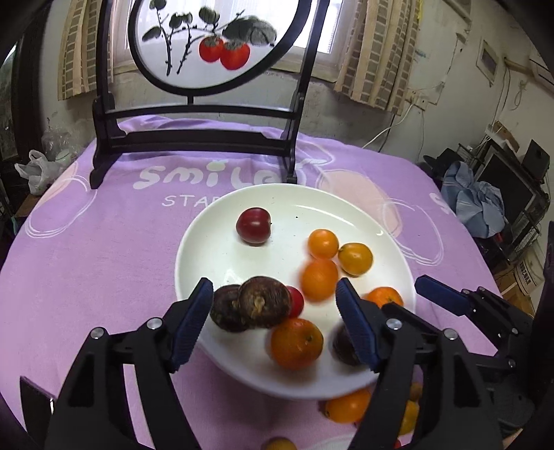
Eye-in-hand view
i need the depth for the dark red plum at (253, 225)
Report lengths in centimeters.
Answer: It's about 22.4 centimeters away.
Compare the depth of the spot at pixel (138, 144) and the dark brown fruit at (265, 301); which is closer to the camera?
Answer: The dark brown fruit at (265, 301) sits closer.
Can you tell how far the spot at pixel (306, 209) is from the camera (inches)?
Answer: 11.3 inches or so.
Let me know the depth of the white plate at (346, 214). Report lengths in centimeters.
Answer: Looks like 28.3 centimeters.
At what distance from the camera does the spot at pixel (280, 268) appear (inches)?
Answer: Close to 9.0 inches.
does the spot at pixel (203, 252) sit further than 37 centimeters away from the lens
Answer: nope
